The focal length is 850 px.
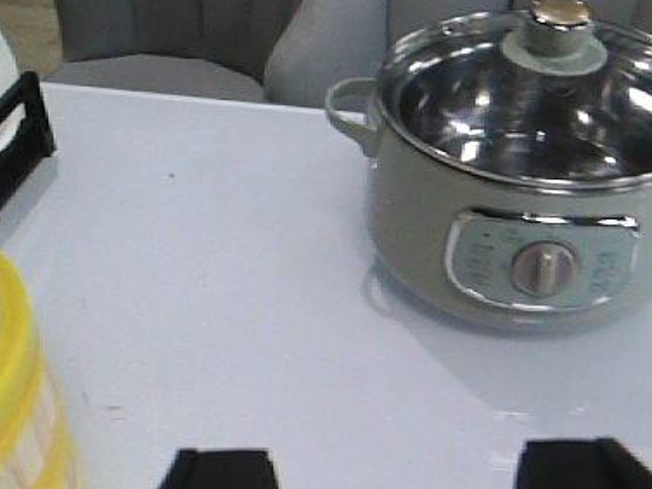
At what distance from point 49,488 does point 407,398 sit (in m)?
0.231

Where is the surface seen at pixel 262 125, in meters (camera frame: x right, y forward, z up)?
(-0.061, 0.829, 0.114)

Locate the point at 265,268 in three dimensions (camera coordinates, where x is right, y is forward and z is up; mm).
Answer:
(-47, 666, -19)

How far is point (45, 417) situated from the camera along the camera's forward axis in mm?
431

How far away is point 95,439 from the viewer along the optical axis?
1.768 feet

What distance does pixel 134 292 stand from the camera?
64.6cm

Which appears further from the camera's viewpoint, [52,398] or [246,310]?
[246,310]

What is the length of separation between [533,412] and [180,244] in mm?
308

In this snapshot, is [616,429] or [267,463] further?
[616,429]

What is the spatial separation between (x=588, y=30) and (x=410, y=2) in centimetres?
40.8

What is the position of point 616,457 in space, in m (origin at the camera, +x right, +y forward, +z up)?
(0.035, 0.102, -0.026)

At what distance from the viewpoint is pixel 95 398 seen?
566mm

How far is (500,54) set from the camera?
0.598 meters

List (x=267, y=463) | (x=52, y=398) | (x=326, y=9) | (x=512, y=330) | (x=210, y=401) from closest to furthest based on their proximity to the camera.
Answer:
(x=267, y=463)
(x=52, y=398)
(x=210, y=401)
(x=512, y=330)
(x=326, y=9)

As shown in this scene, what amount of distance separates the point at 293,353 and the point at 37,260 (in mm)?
223

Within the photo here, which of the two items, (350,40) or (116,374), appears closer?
(116,374)

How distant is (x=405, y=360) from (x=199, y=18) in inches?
43.51

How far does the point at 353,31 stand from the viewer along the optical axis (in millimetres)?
923

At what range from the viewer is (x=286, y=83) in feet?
2.952

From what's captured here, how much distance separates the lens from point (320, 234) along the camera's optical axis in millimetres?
700

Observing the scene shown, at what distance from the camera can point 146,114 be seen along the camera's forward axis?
0.842m

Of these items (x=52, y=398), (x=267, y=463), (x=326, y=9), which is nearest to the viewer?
(x=267, y=463)

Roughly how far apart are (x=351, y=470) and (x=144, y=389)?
5.98 inches
